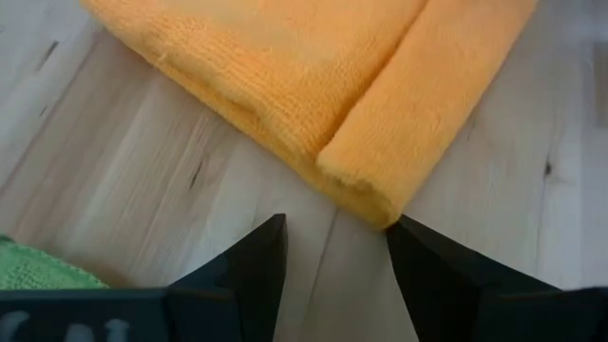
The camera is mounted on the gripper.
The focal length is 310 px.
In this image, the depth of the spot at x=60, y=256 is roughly 4.2 inches.
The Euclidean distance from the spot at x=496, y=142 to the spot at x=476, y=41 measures 1.6 inches.
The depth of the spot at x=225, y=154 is 4.7 inches.
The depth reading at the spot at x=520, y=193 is 4.7 inches.
